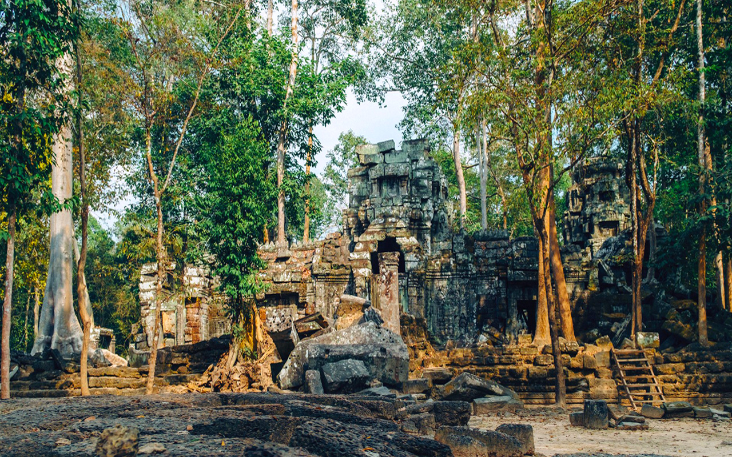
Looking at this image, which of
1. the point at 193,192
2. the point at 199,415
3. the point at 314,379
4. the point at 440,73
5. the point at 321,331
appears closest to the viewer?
the point at 199,415

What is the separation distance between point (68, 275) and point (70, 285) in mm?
255

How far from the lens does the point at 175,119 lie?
74.1 feet

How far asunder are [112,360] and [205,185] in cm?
856

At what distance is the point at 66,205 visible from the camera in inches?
367

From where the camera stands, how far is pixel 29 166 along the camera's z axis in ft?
30.2

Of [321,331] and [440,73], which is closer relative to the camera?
[321,331]

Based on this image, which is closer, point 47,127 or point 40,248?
point 47,127

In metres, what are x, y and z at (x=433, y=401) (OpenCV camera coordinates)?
(0.77, 1.99, 6.73)

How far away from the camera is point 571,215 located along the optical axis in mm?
23906

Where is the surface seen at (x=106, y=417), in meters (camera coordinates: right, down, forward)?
(-1.85, 1.35, 4.17)

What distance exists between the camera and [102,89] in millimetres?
16641

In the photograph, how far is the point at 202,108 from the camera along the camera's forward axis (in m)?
17.4

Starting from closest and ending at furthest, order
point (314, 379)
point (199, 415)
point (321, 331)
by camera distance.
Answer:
1. point (199, 415)
2. point (314, 379)
3. point (321, 331)

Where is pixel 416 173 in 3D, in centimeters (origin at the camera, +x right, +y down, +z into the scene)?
(204, -225, 2388)

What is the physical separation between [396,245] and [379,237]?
2.21ft

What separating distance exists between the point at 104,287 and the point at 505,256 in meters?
20.0

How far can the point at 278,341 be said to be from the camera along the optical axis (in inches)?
447

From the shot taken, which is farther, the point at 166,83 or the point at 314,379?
the point at 166,83

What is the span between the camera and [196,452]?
310cm

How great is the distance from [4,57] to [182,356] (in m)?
6.51

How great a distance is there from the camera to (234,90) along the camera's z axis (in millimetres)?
23812

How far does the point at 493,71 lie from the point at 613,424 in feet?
23.3
